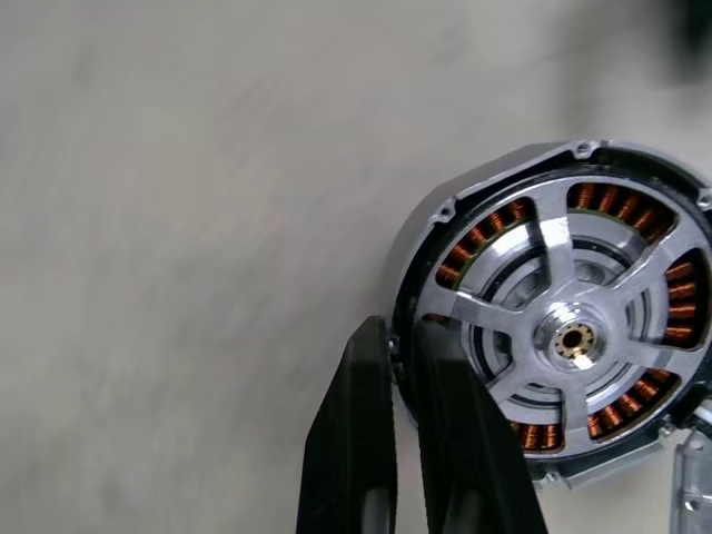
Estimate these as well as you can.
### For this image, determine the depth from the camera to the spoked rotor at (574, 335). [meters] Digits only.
0.096

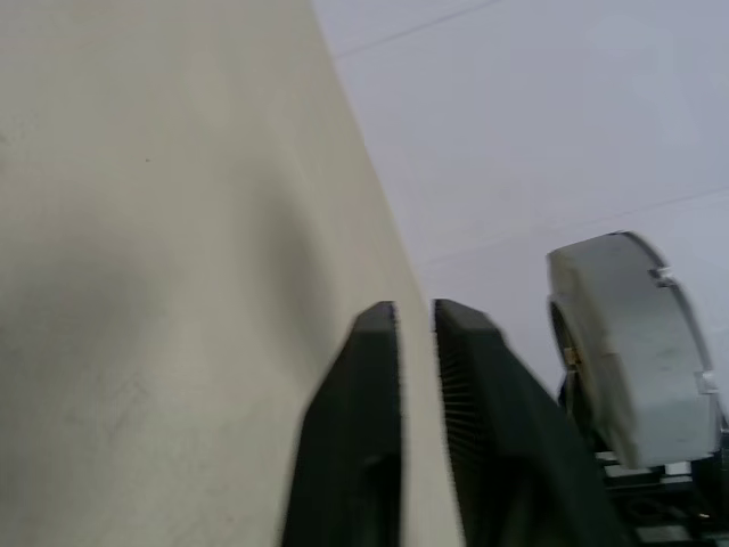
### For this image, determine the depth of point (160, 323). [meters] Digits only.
0.152

